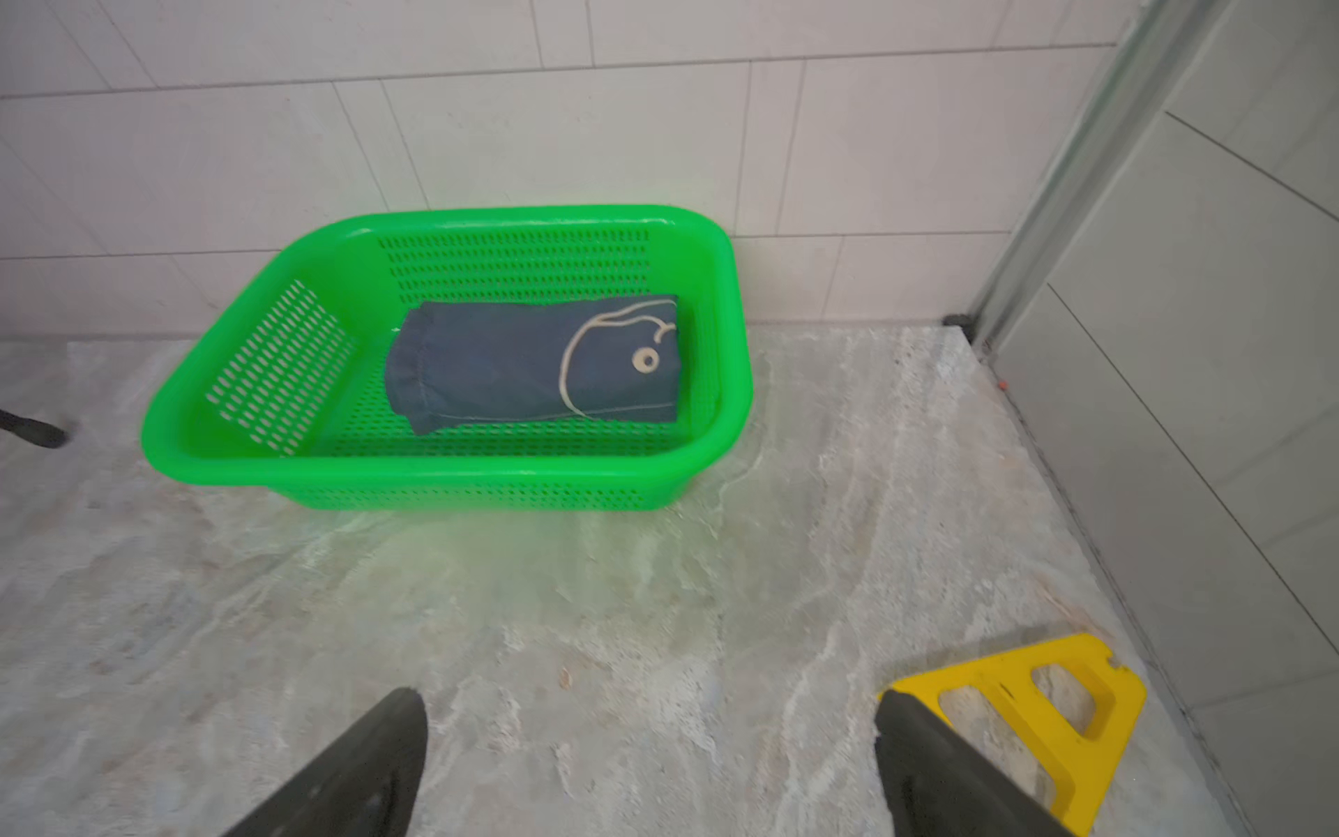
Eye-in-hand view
estimated width of the cloth	0.09 m
the cloth overall length	0.23 m
depth of the cloth	0.37 m
